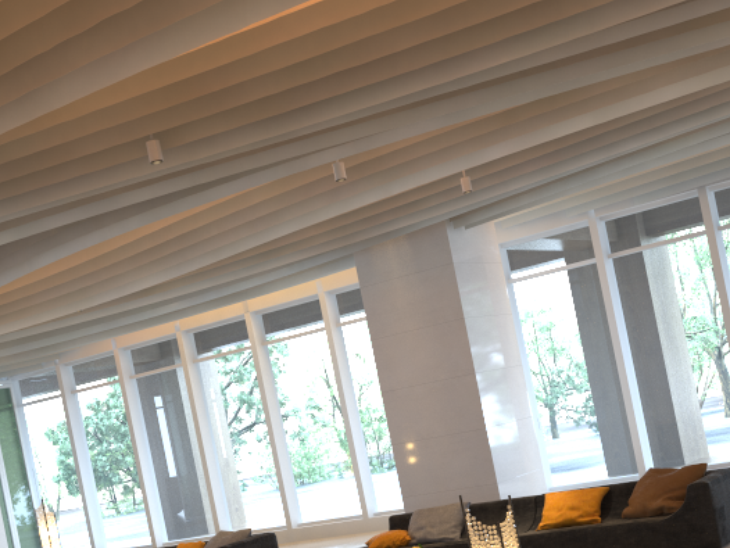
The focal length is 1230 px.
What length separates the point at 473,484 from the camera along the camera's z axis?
1373cm

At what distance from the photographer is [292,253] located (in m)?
13.9

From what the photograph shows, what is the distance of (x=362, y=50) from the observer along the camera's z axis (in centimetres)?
736

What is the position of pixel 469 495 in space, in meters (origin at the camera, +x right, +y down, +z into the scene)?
(1.18, 2.50, 13.76)

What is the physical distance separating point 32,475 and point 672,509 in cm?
1371

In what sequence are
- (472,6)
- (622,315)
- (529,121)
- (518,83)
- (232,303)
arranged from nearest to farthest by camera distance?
1. (472,6)
2. (518,83)
3. (529,121)
4. (622,315)
5. (232,303)

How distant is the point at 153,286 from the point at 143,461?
5.70 m

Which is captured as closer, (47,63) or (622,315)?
(47,63)

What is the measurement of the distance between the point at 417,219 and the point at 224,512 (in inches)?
311

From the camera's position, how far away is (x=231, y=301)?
16678mm

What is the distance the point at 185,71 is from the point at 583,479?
10.0m

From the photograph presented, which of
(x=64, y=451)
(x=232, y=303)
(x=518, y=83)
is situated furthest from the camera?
(x=64, y=451)

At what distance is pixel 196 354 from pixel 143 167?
11.3 m

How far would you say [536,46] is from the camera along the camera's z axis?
727 centimetres

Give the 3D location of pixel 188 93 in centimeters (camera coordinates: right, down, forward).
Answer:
(-108, -109, 762)

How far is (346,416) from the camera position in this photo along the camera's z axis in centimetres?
1750

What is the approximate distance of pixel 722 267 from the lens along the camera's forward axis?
14.8 meters

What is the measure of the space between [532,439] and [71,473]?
943cm

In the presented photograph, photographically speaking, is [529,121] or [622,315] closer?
[529,121]

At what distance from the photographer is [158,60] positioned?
236 inches

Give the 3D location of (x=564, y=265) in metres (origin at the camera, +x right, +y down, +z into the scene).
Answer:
(2.54, -0.09, 16.03)

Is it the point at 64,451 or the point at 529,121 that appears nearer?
the point at 529,121

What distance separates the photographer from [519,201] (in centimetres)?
1324
